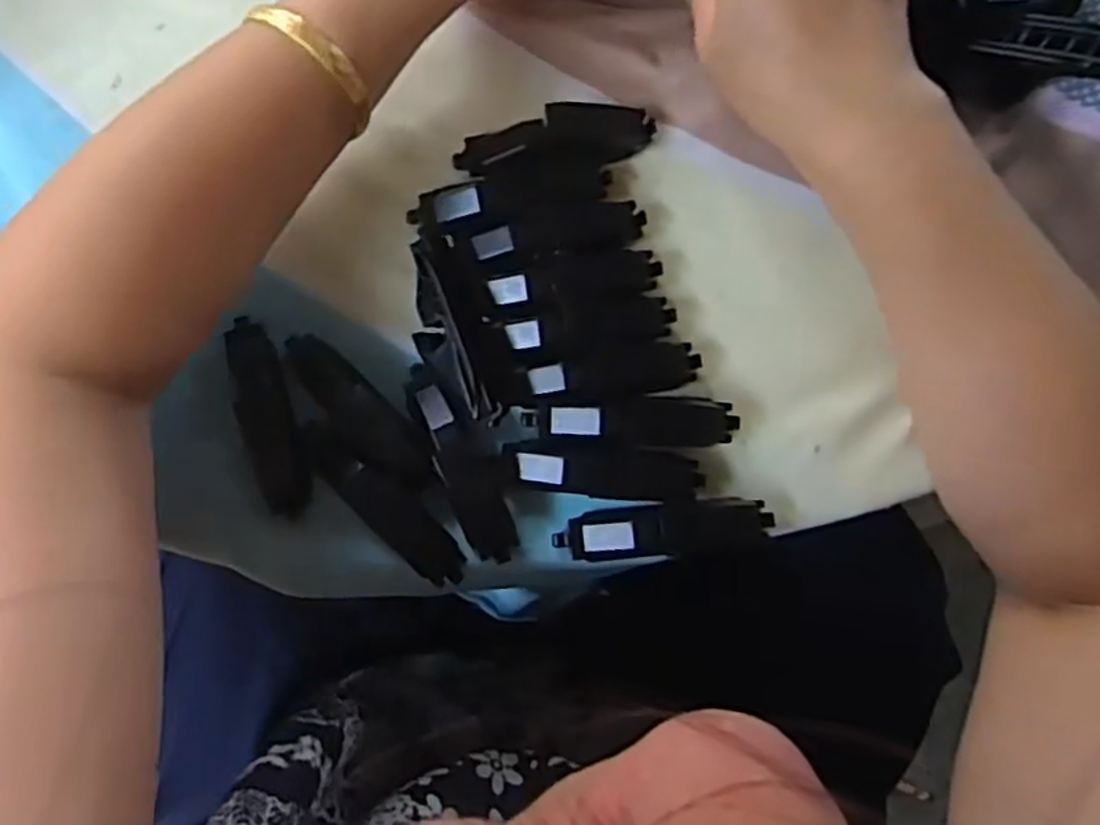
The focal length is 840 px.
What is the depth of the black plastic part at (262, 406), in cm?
32.6
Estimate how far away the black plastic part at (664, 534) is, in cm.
31.9
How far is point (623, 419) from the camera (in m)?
0.318
